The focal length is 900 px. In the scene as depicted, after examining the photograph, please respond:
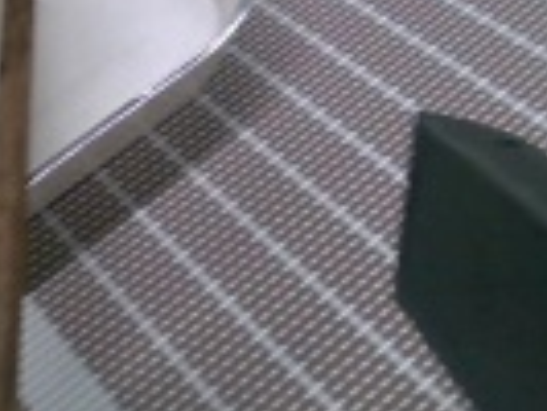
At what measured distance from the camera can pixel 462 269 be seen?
94mm

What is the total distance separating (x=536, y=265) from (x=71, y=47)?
122 millimetres

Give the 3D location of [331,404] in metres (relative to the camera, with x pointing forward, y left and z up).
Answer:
(0.144, -0.008, -0.030)

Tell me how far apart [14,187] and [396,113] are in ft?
0.238

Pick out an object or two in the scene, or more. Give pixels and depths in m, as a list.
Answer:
- brown chopstick [10, 92]: 0.156 m
- white tray [121, 6]: 0.187 m

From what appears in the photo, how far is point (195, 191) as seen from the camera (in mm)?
165

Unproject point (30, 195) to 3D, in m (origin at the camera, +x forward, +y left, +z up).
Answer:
(0.149, 0.041, 0.001)

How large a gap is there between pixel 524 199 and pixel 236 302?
7.6cm

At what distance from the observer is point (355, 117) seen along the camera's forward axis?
173 millimetres

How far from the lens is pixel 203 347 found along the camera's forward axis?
14.9cm

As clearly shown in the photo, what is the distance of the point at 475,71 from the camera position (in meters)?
0.178

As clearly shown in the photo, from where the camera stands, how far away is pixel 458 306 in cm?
9.6

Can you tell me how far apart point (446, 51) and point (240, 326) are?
0.227ft

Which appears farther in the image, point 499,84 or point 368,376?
point 499,84

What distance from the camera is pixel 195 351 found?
0.486ft

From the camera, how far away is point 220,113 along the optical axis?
0.174 metres

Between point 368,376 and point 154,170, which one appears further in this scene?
point 154,170

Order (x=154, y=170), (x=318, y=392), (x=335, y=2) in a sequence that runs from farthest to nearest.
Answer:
1. (x=335, y=2)
2. (x=154, y=170)
3. (x=318, y=392)
